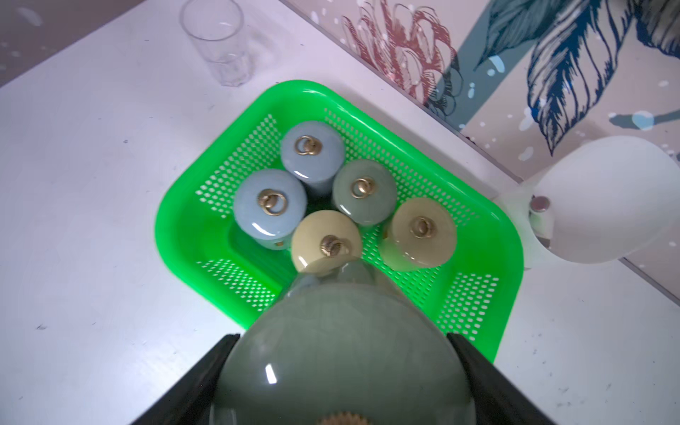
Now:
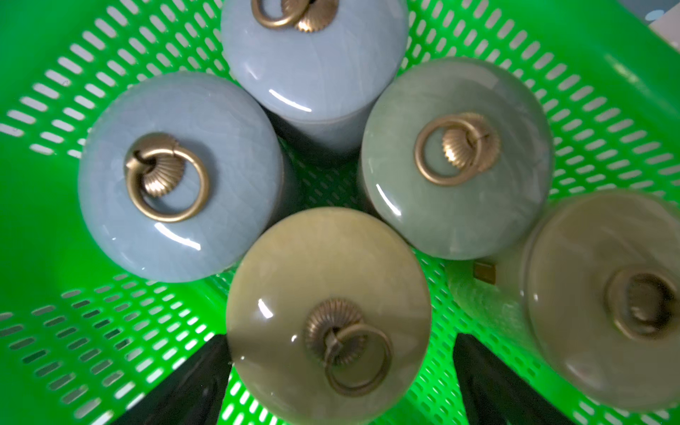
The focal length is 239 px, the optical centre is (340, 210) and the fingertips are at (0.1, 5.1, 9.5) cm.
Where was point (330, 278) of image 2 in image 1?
[327, 229]
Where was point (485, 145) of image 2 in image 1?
[370, 186]
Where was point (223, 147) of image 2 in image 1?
[289, 192]
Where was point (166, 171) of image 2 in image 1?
[272, 200]
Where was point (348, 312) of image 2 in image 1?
[332, 236]
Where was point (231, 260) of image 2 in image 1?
[293, 229]
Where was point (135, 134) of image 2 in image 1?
[259, 189]
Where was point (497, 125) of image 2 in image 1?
[375, 180]
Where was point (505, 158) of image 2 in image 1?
[378, 189]
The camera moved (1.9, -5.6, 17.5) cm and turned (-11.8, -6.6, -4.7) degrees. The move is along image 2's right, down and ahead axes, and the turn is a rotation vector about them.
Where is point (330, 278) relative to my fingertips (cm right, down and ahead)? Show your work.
Match in image 1: (327, 229)
Lens distortion: small
Without the rotation = (327, 229) rotated by (11.8, 6.6, 4.7) degrees = (355, 180)
Disparity in y = 180 - 278 = -98 px
Pixels from centre = 180 - 210 = -30 px
Depth = (focal length · move down - pixels from centre · move ahead) / disparity = (239 · (-5.6) - (-30) · 17.5) / (-98) = (-1338.4 - (-525)) / (-98) = -813.4 / (-98) = 8.3 cm
Right of the camera ≈ -0.3 cm
Down from the camera ≈ 2.2 cm
From the fingertips = (right, down, depth) - fingertips = (-0.3, 2.2, 8.3) - (0.1, 5.1, 9.5) = (-0.4, -2.9, -1.2) cm
Between the fingers? no
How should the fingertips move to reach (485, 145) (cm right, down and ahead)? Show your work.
Match in image 1: (370, 186)
Lens distortion: small
Without the rotation = (370, 186) rotated by (11.8, 6.6, 4.7) degrees = (405, 137)
Disparity in x = 405 - 485 = -80 px
Pixels from centre = 405 - 340 = 65 px
Depth = (focal length · move right - pixels from centre · move ahead) / disparity = (239 · 1.9 - 65 · 17.5) / (-80) = (454.1 - 1137.5) / (-80) = -683.4 / (-80) = 8.5 cm
Right of the camera = (x - centre x) · depth / focal length = (485 - 340) · 8.5 / 239 = 5.2 cm
Down from the camera = (y - centre y) · depth / focal length = (145 - 210) · 8.5 / 239 = -2.3 cm
From the fingertips = (right, down, depth) - fingertips = (5.2, -2.3, 8.5) - (0.1, 5.1, 9.5) = (5.1, -7.4, -1.0) cm
Between the fingers? no
